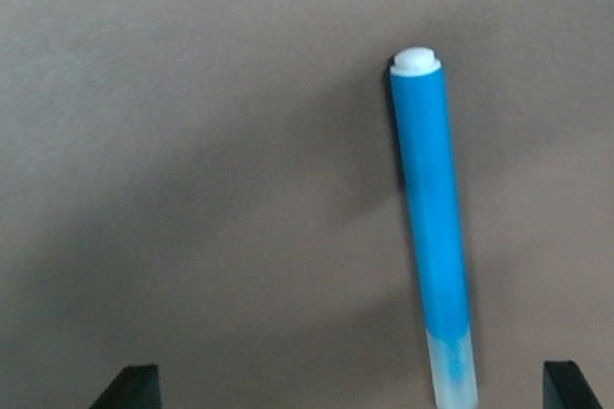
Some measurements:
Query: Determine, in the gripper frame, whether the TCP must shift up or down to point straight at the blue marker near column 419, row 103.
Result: Up
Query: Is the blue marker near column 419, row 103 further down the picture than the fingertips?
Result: No
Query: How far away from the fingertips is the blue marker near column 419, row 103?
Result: Roughly 77 mm
